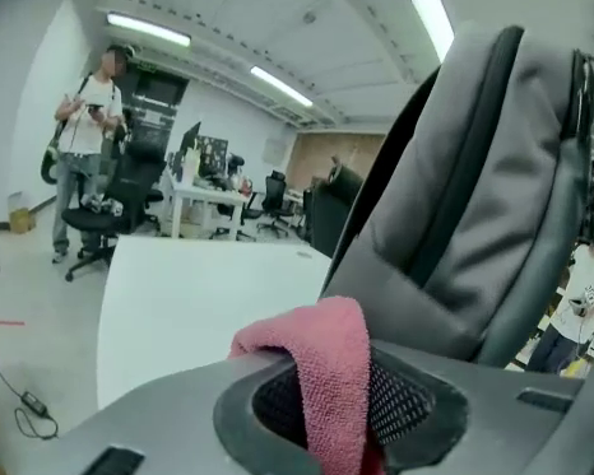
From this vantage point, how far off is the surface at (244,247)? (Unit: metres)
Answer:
About 0.610 m.
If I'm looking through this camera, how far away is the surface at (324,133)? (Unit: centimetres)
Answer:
It's about 456.1 cm away.
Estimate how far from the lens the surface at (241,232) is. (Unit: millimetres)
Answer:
About 3087 mm from the camera.
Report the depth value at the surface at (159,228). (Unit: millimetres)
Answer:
The camera is 2420 mm from the surface at (159,228).
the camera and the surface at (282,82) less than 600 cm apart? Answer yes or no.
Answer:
Yes
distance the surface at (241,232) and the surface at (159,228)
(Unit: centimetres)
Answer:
I get 116.5 cm.
